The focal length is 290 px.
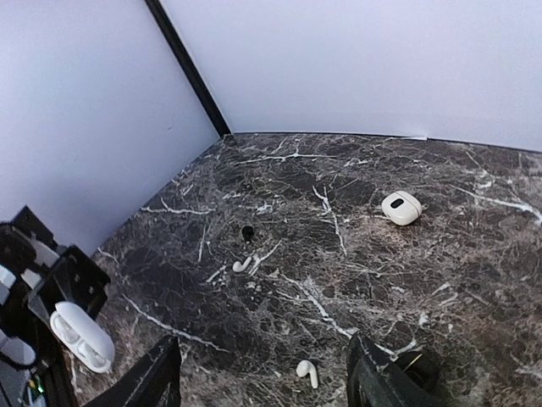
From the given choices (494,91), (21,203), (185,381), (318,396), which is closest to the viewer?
(318,396)

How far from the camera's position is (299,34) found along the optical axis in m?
0.515

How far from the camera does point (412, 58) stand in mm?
402

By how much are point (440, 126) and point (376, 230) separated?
26.4 centimetres

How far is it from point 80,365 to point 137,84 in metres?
0.709

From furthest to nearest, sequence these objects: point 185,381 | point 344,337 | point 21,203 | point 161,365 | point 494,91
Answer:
point 21,203 > point 494,91 > point 185,381 > point 344,337 > point 161,365

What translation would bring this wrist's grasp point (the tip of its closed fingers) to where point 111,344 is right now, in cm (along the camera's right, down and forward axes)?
(-12.4, 6.2, 10.3)

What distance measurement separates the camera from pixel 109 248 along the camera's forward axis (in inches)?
25.41

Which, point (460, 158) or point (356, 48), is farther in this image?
point (356, 48)

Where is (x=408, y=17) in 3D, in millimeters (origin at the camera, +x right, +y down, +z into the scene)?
(232, -297, 356)

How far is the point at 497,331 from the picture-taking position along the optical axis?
19.5cm

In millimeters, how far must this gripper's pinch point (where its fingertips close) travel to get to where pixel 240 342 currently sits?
253

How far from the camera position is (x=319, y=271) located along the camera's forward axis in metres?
0.352

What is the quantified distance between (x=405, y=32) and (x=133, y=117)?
698 mm

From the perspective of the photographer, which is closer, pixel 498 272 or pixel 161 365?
pixel 161 365

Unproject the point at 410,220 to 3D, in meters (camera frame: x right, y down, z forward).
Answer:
(0.186, 0.021, 0.335)

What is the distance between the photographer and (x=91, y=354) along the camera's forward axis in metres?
0.189

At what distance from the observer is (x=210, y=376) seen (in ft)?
0.965

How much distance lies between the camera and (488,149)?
0.368m

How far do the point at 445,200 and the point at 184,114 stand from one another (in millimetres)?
754

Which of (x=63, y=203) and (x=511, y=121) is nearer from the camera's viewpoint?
(x=511, y=121)

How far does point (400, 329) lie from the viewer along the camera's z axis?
25.0 centimetres

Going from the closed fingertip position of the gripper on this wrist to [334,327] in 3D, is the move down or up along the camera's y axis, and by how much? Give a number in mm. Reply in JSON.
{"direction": "down", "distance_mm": 80}

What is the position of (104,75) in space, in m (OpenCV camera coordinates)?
(-0.429, -0.350, 0.654)

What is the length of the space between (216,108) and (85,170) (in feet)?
1.452

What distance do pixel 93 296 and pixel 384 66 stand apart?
21.95 inches

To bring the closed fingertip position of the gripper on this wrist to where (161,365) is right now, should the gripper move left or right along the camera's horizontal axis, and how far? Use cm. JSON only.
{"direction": "left", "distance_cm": 3.4}
